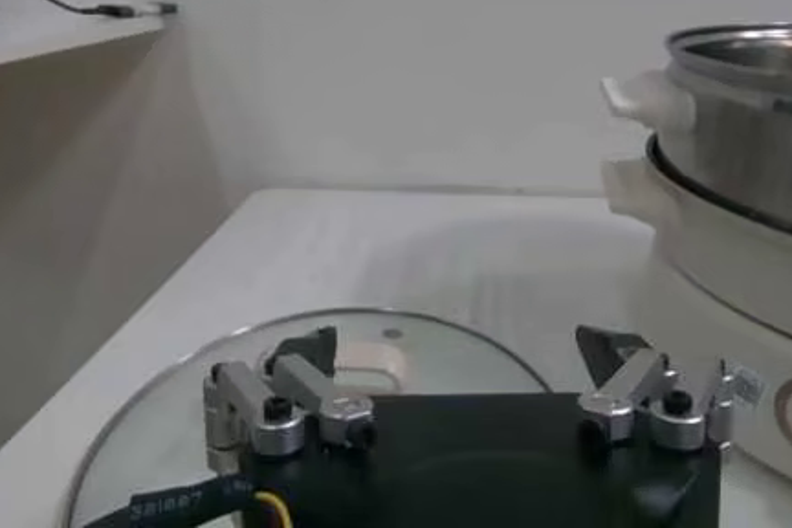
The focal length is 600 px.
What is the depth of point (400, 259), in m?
0.577
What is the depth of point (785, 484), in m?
0.325
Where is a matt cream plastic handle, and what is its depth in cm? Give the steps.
Pixel: (648, 99)
Endpoints: (607, 100), (693, 100)
Apparent size = 693 - 607 = 86 px
Real size ≈ 4.6 cm
Depth = focal length · real size / apparent size = 600 · 4.6 / 86 = 32.1 cm
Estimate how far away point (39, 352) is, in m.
0.905
